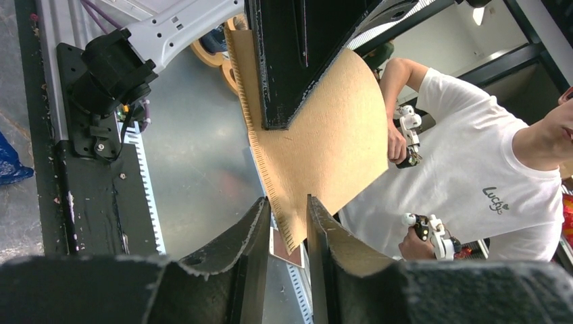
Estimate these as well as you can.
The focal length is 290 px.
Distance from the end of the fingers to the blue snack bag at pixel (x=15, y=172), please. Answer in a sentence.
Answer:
It measures 36.1 centimeters.
